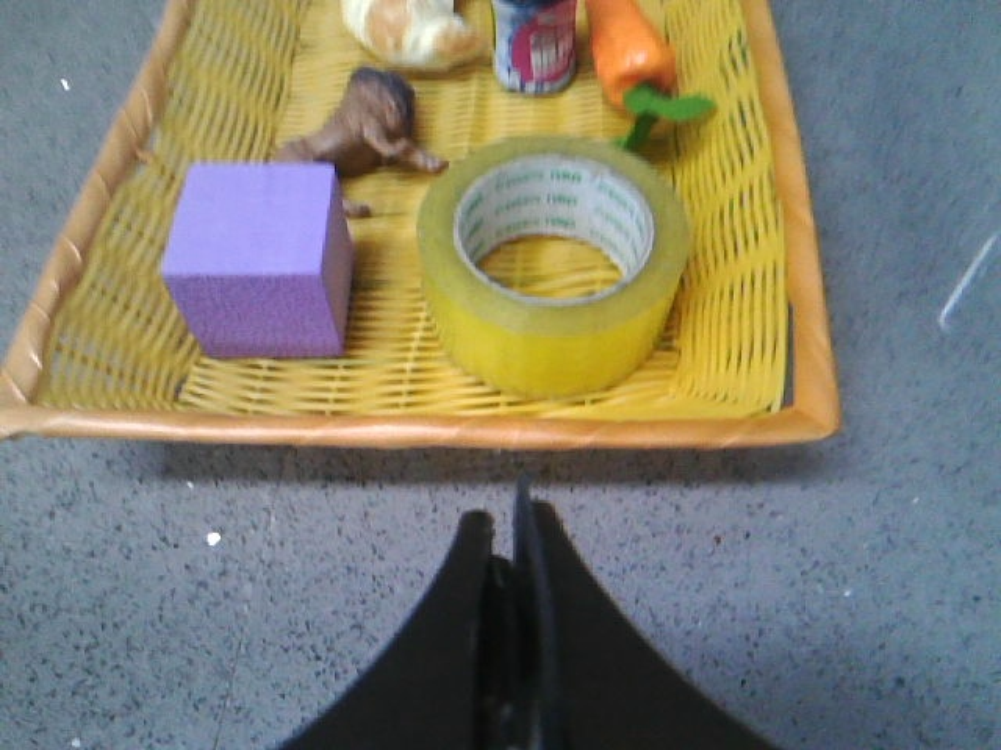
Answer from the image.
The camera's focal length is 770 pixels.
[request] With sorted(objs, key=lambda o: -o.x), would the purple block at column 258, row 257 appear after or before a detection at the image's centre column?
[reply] after
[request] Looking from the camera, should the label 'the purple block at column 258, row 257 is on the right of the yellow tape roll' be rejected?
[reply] yes
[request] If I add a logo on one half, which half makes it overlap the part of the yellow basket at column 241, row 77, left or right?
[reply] left
